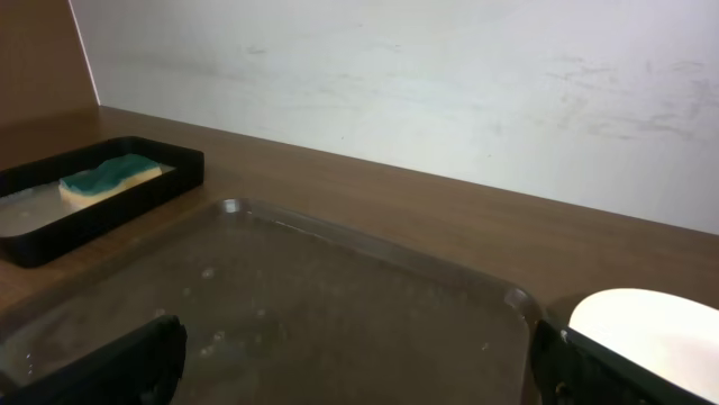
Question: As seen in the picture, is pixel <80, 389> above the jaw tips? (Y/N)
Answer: N

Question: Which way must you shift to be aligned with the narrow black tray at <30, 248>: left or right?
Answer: left

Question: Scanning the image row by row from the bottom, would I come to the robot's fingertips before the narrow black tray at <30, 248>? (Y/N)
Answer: Y

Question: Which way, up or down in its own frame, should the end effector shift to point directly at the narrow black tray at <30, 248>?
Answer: down

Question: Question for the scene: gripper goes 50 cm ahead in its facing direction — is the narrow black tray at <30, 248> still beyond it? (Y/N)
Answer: N

